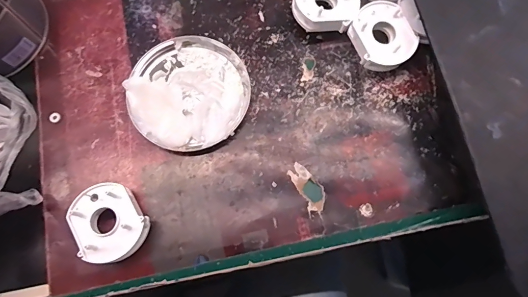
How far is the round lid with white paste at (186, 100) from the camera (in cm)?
36.8
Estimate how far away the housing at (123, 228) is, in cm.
32.7
